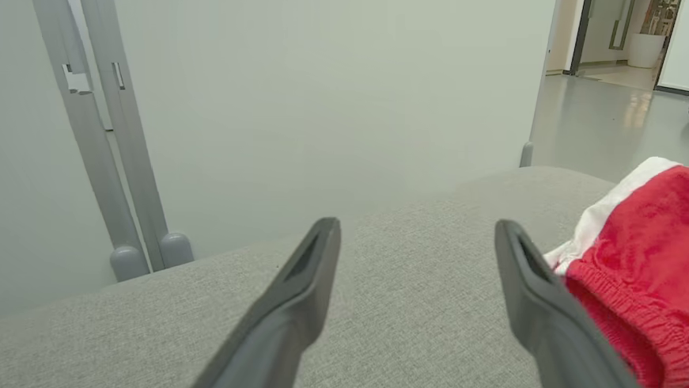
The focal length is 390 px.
Work out which of the point at (353,156) and the point at (609,294) is closer to the camera. Reply in plain English.
Answer: Comparing how far the point at (353,156) and the point at (609,294) are from the camera, the nearer is the point at (609,294).
What distance is there between the point at (106,199) and the point at (353,156)? Reply in plain English.
Answer: The distance from the point at (106,199) to the point at (353,156) is 41.8 cm.
Could you check if the point at (425,184) is closer to the camera than 40 cm?
Answer: No
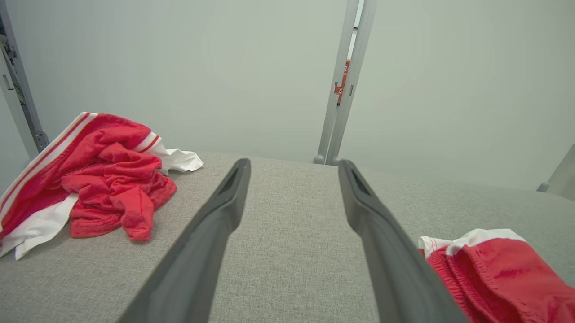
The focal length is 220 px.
Work out which of the point at (125,276) and the point at (44,112) is closer to the camera. Reply in plain English.
Answer: Comparing how far the point at (125,276) and the point at (44,112) are from the camera, the nearer is the point at (125,276).
What distance is there between the point at (320,305) and the point at (279,161)? Reply in plain English.
Answer: The distance from the point at (320,305) to the point at (279,161) is 29.8 cm.
Could you check if the shorts seen at (502,274) is closer to the camera than 10 cm?
Answer: No
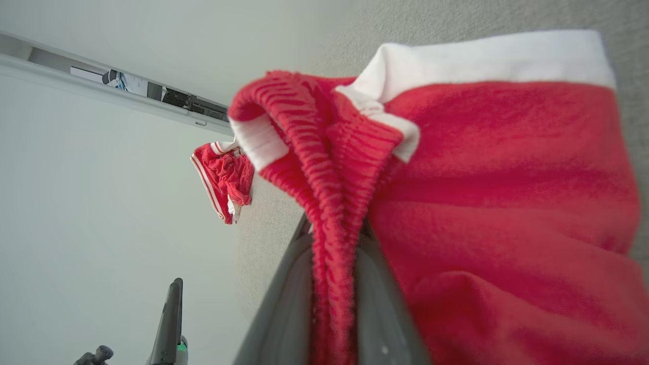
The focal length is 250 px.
Work out which of the point at (176,220) and the point at (265,241) is closer to the camera. Reply in plain English.
Answer: Comparing how far the point at (176,220) and the point at (265,241) are from the camera, the nearer is the point at (265,241).
What distance is there between the point at (200,76) and the point at (50,216)? Reply in plain English.
Answer: The distance from the point at (200,76) to the point at (50,216) is 67.5 cm.
Could you check if the point at (245,241) is closer to the camera than 30 cm?
Answer: No
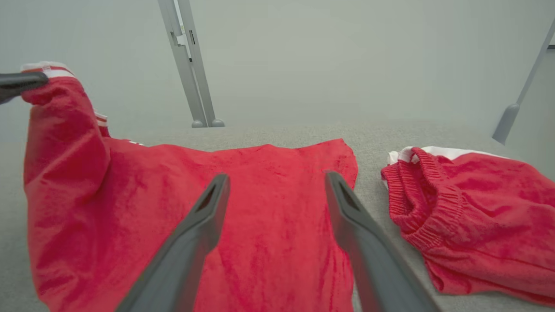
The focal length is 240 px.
Work out which of the shirt seen at (485,214) and the red cloth seen at (268,219) is closer to the camera. Reply in plain English.
Answer: Comparing how far the shirt seen at (485,214) and the red cloth seen at (268,219) are from the camera, the nearer is the shirt.
What distance is there between the point at (163,153) and the shirt seen at (485,214)? Reply in plain English.
Answer: The distance from the point at (163,153) to the shirt seen at (485,214) is 31.1 cm.
Could you check if the point at (473,34) is closer to the camera than 100 cm?
Answer: Yes
